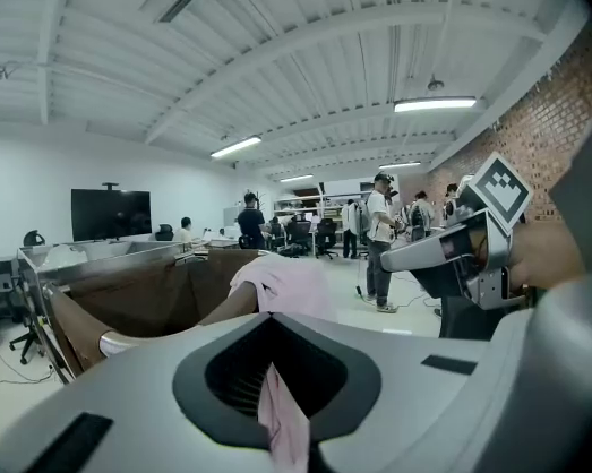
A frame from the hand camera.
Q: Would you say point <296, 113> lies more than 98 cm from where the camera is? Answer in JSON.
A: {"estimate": true}
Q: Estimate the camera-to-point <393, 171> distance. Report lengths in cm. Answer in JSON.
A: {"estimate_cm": 477}
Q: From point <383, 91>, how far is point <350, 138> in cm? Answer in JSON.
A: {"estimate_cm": 170}
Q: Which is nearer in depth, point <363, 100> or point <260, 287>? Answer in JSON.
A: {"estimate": "point <260, 287>"}
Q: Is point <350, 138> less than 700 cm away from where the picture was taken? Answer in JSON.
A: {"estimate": true}
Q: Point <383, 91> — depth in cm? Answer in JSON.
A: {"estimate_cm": 188}
